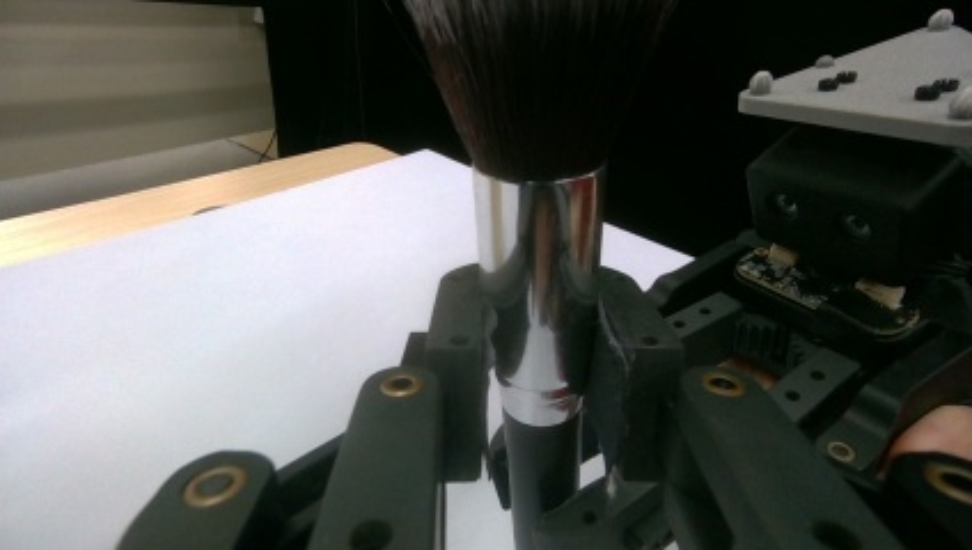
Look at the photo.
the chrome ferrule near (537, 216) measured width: 0.02 m.
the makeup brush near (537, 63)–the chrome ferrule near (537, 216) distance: 0.02 m.
